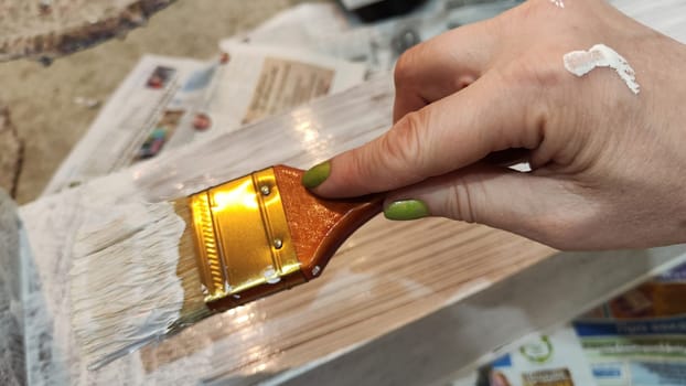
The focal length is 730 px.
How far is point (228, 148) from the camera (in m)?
0.364
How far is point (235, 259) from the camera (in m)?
0.275
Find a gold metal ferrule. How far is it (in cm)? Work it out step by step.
Location: (243, 240)
Edge pixels: (240, 178), (245, 302)
Apparent span = √((245 − 240)² + (302 − 178)²) = 124 px
Physical span ≈ 4.8 cm
Distance = focal length × physical span ÷ apparent span = 730 × 4.8 ÷ 124 = 28.3 cm
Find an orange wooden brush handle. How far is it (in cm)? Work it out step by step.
Location: (320, 220)
Edge pixels: (274, 171), (344, 240)
Apparent span = √((344 − 274)² + (240 − 171)²) = 98 px
Physical span ≈ 3.9 cm
Distance = focal length × physical span ÷ apparent span = 730 × 3.9 ÷ 98 = 29.1 cm
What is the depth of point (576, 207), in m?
0.267
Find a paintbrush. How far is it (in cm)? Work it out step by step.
Location: (205, 260)
Edge pixels: (73, 309), (379, 196)
Apparent span = √((379 − 73)² + (309 − 196)²) = 326 px
Physical span ≈ 12.5 cm
Distance = focal length × physical span ÷ apparent span = 730 × 12.5 ÷ 326 = 28.0 cm
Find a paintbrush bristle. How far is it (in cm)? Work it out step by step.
Location: (134, 278)
Edge pixels: (98, 366), (162, 203)
Apparent span = √((162 − 98)² + (366 − 203)²) = 175 px
Physical span ≈ 6.7 cm
Distance = focal length × physical span ÷ apparent span = 730 × 6.7 ÷ 175 = 27.9 cm
